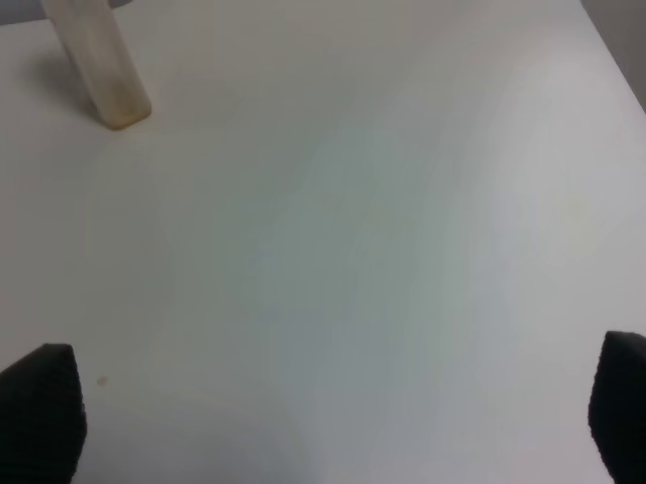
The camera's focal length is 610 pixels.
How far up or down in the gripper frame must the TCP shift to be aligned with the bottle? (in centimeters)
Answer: Jog 2.6 cm up.
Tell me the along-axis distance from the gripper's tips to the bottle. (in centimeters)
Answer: Roughly 38.0 cm ahead of the tips.
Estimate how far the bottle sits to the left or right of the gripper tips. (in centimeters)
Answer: Close to 17.2 cm left.
